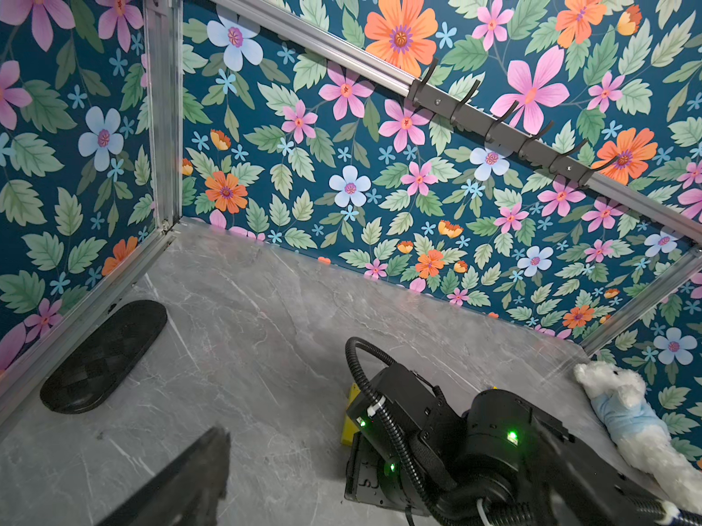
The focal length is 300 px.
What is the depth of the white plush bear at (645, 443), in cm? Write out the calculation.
Physical span ≈ 10.0 cm
Edge pixels: (625, 460), (666, 427)
Apparent span = sqrt((666 - 625)^2 + (460 - 427)^2) = 53 px
Depth = focal length * physical span / apparent span = 300 * 10.0 / 53 = 56.6 cm
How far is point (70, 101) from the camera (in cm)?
37.4
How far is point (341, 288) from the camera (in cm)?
68.8
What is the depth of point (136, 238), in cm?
59.4
